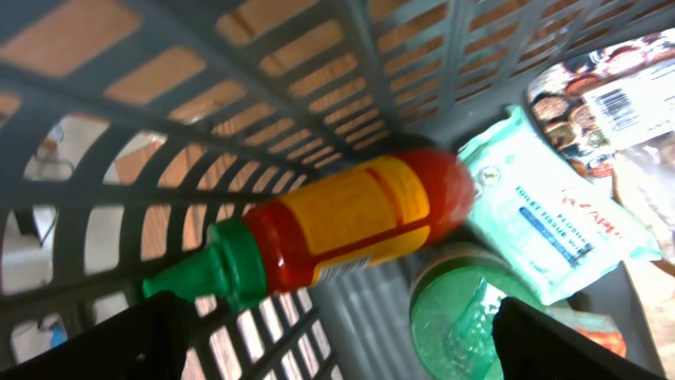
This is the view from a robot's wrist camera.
[request] How far does the TCP still need to travel forward to reach the level of the sauce bottle near <357, 220>? (in cm)
[reply] roughly 6.8 centimetres
[request] I need to line up with the green wipes pack near <552, 223>. How far sideways? (in cm)
[reply] right by 13.3 centimetres
[request] Could you estimate how far the green wipes pack near <552, 223> is from the camera? (in cm)
[reply] roughly 21.1 centimetres
